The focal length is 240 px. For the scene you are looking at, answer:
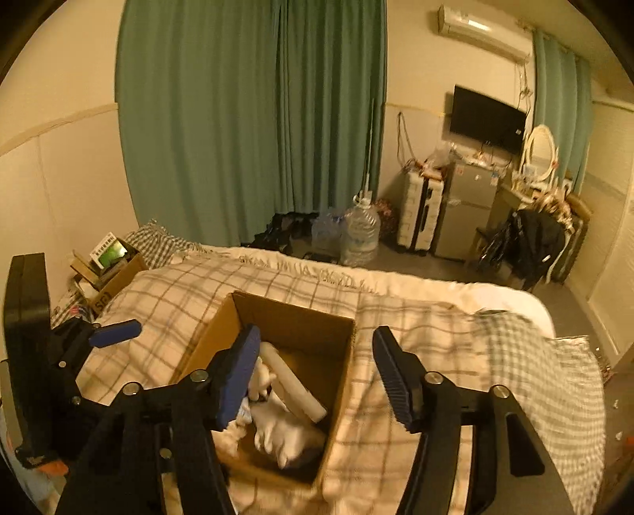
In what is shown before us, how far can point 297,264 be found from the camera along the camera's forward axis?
0.674 meters

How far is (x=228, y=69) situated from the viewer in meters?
1.043

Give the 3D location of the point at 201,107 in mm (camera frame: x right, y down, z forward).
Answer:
(-605, -834, 981)

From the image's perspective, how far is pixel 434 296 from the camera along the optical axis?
0.594m

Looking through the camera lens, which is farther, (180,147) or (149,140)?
(180,147)

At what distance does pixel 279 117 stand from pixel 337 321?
82.83 inches

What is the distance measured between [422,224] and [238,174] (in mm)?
1382

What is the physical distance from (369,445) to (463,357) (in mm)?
181

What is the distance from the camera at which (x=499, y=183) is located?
156.4 cm

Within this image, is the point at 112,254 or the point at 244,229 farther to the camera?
the point at 244,229

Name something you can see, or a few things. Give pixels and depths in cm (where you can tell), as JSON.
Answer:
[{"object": "bed stand green curtains", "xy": [253, 118], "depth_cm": 151.4}, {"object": "large clear water jug", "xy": [360, 234]}]

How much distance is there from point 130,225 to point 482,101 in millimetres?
2444

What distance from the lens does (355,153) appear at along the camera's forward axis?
199.5 centimetres

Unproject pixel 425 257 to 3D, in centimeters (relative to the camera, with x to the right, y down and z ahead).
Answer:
(87.8, -6.9, 184.6)

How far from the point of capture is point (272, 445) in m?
0.226

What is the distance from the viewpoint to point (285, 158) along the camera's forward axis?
6.771ft

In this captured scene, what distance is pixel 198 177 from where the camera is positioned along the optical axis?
1130mm

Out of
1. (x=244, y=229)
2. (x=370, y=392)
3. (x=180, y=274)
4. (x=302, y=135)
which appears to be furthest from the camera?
(x=302, y=135)
